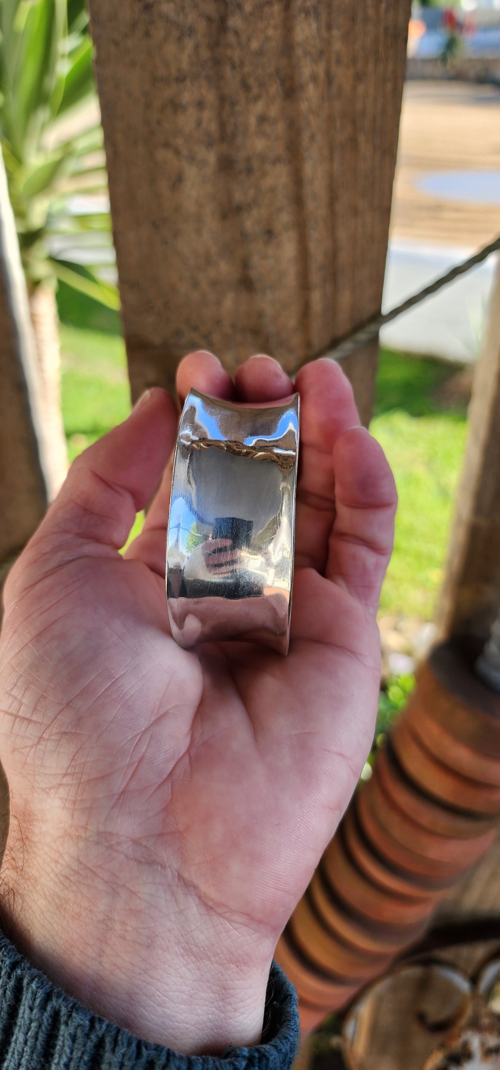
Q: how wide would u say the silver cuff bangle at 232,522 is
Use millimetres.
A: Approximately 33 mm.
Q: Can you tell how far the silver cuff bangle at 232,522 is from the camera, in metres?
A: Estimated at 0.242 m.
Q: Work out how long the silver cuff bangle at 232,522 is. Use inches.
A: It's about 2.4 in long.
